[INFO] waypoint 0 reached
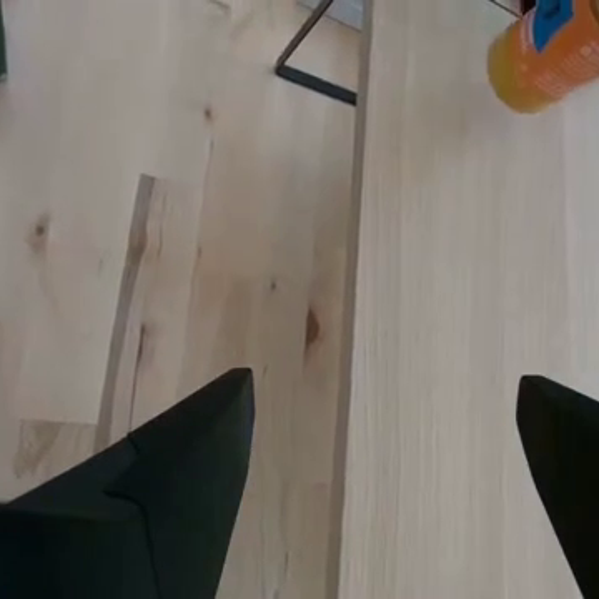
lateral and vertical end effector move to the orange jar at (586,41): Right by 102 mm, up by 82 mm
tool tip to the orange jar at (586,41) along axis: 174 mm
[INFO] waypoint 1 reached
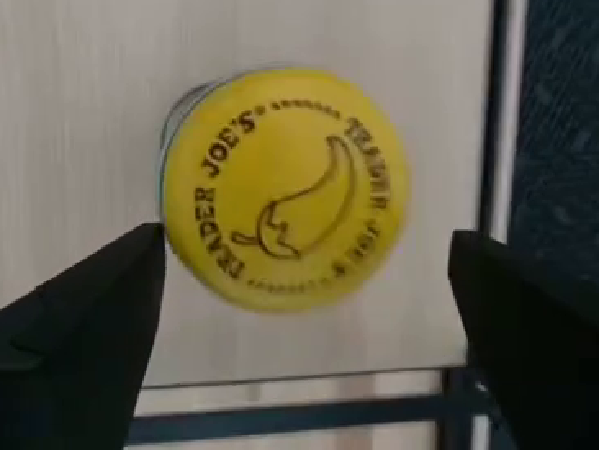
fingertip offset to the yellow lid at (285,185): Left by 6 mm, up by 18 mm, back by 10 mm
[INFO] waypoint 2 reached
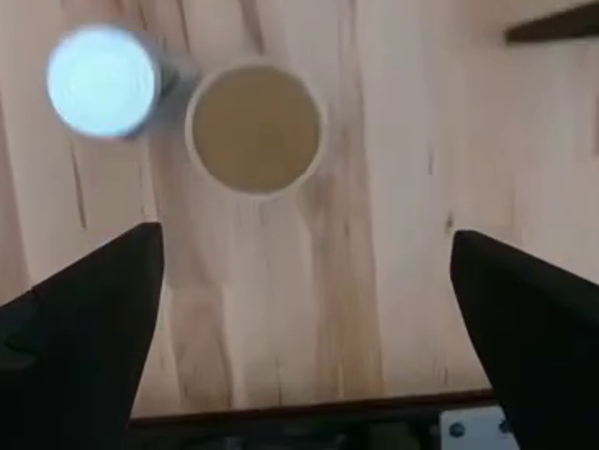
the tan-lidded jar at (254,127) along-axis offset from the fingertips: 111 mm
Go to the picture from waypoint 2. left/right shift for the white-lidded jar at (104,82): Left by 75 mm
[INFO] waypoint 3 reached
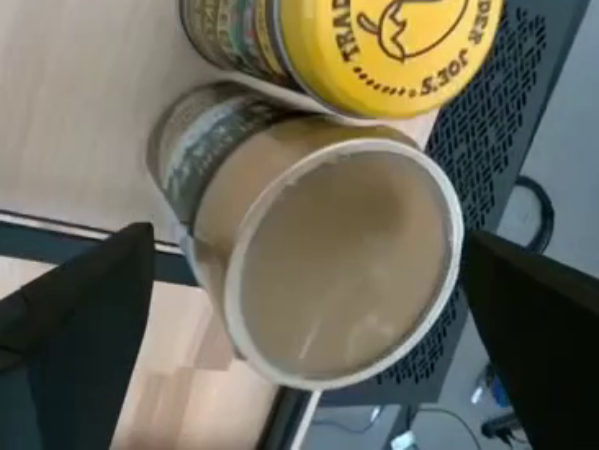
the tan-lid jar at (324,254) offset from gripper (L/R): Right by 4 mm
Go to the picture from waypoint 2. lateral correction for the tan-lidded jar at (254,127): Left
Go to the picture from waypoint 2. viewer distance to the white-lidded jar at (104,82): 218 mm
